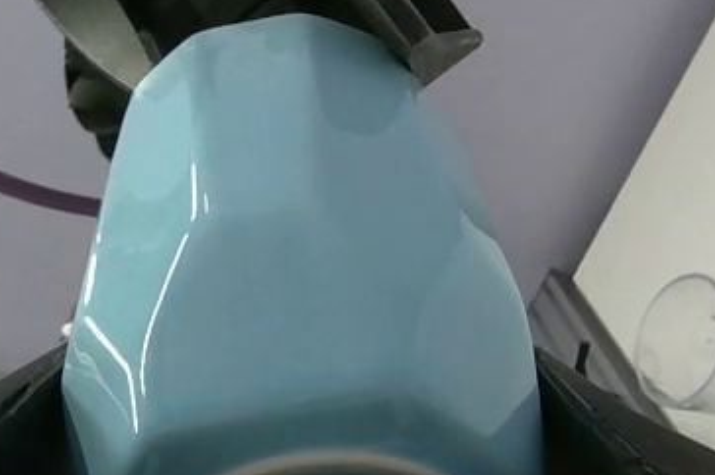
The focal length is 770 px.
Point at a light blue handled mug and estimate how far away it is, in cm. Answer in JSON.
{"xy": [301, 391], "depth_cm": 9.0}
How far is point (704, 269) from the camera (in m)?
0.599
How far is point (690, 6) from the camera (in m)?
0.711
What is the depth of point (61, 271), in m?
0.790
